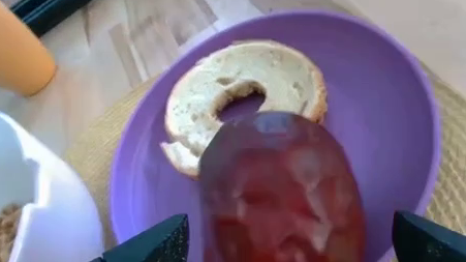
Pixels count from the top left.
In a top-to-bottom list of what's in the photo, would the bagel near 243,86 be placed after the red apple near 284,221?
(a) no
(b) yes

(a) no

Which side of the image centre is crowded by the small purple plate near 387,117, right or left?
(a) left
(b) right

(b) right

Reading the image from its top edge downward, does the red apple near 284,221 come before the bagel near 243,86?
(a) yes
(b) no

(b) no

